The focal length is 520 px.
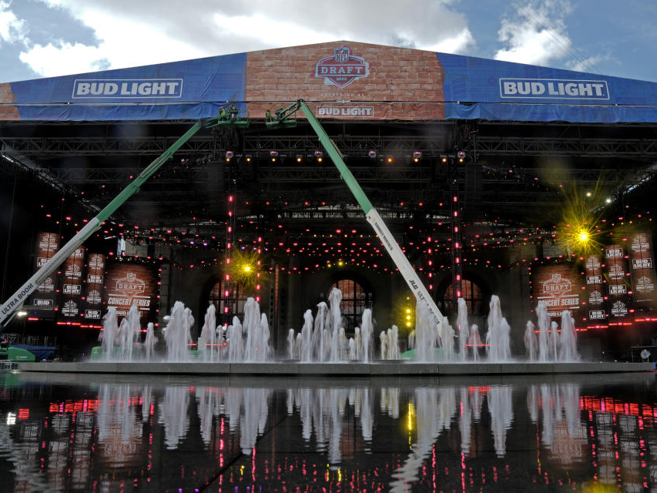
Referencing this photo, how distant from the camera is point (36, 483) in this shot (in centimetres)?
192

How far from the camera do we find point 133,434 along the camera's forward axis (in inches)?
116

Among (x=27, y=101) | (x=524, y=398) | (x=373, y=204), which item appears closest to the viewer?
(x=524, y=398)

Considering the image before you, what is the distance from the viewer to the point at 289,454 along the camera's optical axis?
7.98 ft

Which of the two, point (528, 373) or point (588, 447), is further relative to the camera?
point (528, 373)

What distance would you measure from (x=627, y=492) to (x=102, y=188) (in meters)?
24.5

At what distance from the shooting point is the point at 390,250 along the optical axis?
11960 mm

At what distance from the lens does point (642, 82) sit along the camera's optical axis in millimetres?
17043

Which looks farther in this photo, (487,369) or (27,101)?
(27,101)

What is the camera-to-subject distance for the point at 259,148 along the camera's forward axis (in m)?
18.5

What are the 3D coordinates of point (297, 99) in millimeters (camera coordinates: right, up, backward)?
(-972, 4637, -16576)

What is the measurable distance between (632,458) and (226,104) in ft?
54.0

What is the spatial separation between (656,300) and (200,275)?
22298 millimetres

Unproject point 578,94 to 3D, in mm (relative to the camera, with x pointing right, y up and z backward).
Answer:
(8173, 4967, -17008)

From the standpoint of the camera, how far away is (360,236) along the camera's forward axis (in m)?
25.6

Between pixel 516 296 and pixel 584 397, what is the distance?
24471 mm

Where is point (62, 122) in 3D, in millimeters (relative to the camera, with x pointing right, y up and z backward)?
(-8682, 4054, -17189)

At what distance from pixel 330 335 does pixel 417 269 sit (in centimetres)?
537

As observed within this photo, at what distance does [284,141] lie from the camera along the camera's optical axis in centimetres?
1943

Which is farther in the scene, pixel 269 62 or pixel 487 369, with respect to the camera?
pixel 269 62

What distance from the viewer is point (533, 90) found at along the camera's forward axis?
1712cm

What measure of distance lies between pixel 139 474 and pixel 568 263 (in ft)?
89.0

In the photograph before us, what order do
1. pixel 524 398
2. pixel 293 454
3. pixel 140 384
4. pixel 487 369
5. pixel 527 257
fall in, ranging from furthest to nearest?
pixel 527 257 → pixel 487 369 → pixel 140 384 → pixel 524 398 → pixel 293 454
